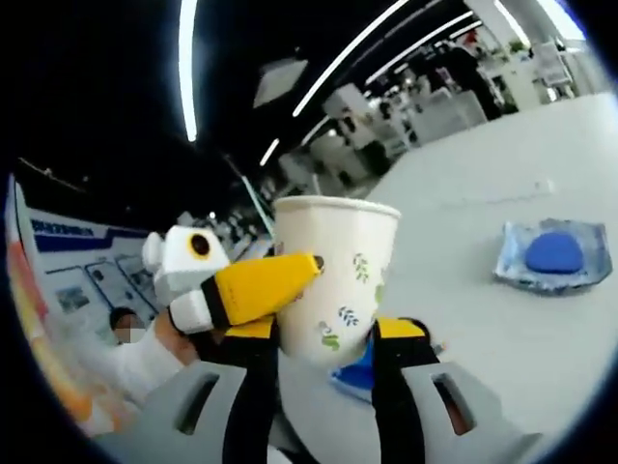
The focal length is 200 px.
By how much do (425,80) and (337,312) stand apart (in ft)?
11.167

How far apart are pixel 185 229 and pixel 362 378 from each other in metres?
0.274

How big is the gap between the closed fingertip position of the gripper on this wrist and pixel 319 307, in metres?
0.055

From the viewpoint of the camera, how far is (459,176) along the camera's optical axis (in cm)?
49.5

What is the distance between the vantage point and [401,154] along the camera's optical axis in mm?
2788

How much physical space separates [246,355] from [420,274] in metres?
0.360

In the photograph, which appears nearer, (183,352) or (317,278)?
(317,278)

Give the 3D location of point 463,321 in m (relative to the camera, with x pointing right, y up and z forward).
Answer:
(0.201, -0.132, 0.210)

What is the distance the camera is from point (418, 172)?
2.415 ft

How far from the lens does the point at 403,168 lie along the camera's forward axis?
0.895 meters

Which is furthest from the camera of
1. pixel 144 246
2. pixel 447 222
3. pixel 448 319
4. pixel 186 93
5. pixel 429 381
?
pixel 186 93

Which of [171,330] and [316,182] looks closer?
[171,330]

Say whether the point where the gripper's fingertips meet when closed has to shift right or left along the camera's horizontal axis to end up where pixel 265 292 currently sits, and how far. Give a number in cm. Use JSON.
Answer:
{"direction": "left", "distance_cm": 3.2}

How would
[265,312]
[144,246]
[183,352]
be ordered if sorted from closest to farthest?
1. [265,312]
2. [183,352]
3. [144,246]

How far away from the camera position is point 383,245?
0.272 feet

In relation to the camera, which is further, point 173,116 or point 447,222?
point 173,116

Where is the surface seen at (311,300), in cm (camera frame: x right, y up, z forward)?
(-0.3, -3.0, 7.9)

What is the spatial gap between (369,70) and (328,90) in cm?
98.0

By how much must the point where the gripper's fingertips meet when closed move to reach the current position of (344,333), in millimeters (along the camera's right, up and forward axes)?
(-1, 8, -47)

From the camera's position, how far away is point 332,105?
144.38 inches

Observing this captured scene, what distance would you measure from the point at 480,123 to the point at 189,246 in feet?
3.810

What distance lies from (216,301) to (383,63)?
4584 mm

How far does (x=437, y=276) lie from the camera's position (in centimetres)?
31.2

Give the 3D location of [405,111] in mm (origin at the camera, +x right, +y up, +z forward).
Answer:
(1451, 1951, 2869)

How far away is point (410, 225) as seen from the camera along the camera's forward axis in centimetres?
49.8

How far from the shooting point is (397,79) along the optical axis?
2.569m

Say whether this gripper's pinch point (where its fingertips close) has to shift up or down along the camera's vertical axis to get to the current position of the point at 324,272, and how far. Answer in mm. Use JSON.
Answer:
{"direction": "up", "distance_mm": 38}
